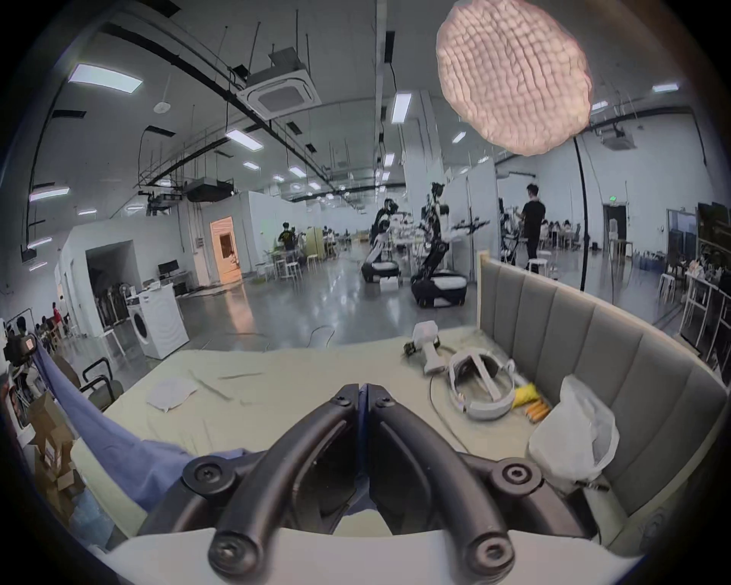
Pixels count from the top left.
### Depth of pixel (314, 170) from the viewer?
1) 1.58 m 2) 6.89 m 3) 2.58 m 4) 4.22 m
2

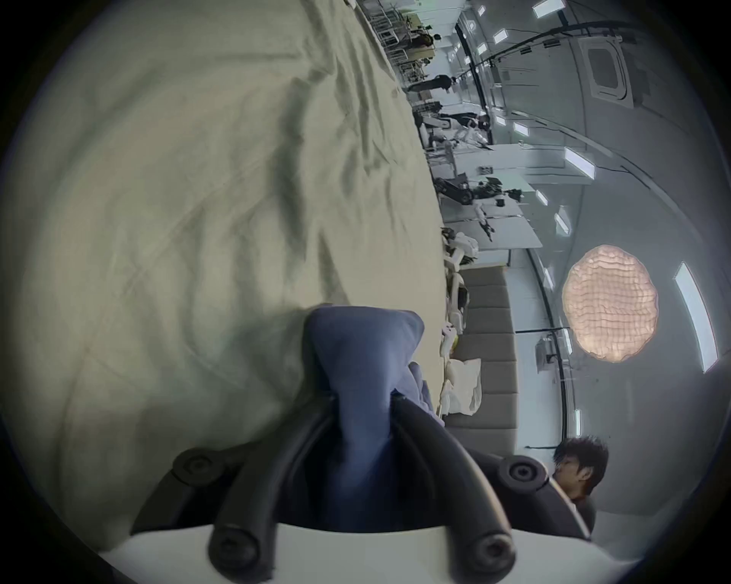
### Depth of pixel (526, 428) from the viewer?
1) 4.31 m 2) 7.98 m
1

